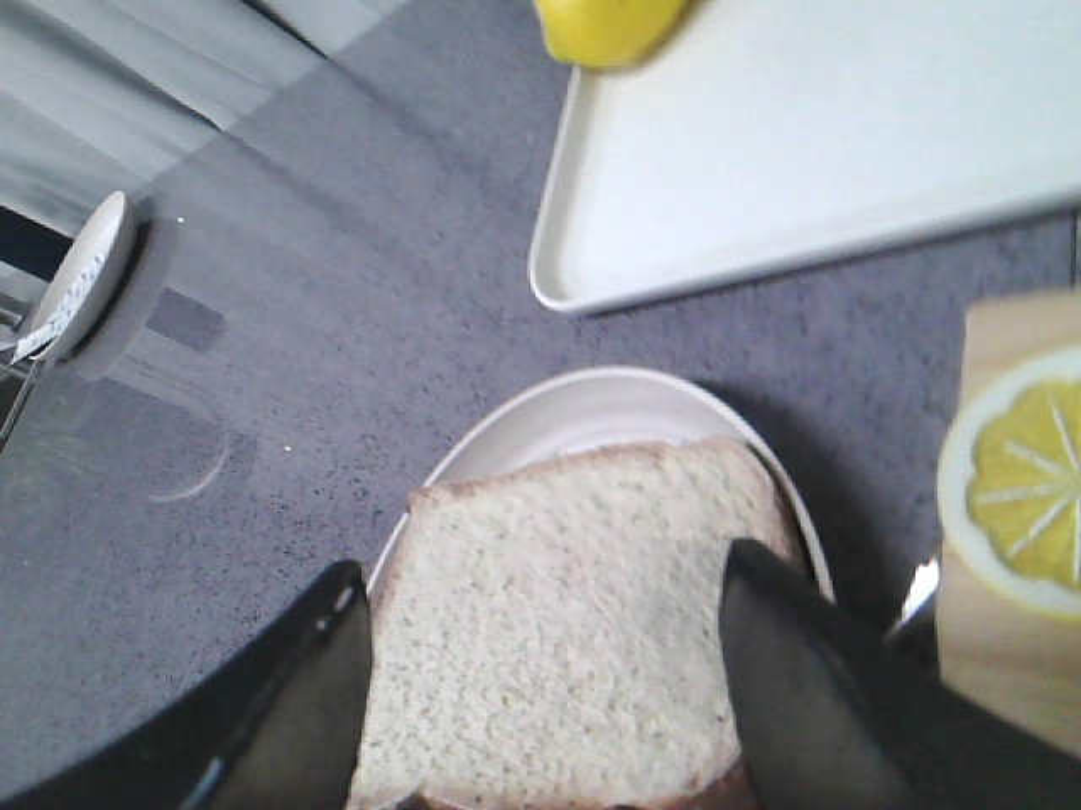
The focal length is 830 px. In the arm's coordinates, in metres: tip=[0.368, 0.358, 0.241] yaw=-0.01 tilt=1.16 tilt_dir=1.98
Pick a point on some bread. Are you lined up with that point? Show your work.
Bread: pixel (556, 642)
Spot straight below the gripper: (908, 748)
Offset right in the image: about -0.059 m
Offset up in the image: about 0.026 m
Image right, in the arm's axes = (cos(yaw), sin(yaw)) = (cos(-0.01), sin(-0.01)) = (1.000, -0.010)
Image up, in the arm's axes = (-sin(yaw), cos(yaw)) = (0.010, 1.000)
Move = offset right * image right + offset up * image up = -0.059 * (1.000, -0.010) + 0.026 * (0.010, 1.000) = (-0.059, 0.027) m
Goal = tip + move = (0.368, 0.358) + (-0.059, 0.027) = (0.309, 0.385) m
Length of the move = sqrt((-0.059)^2 + 0.027^2) = 0.065 m
Lined up (within 0.02 m)? 0.065 >= 0.02, so no
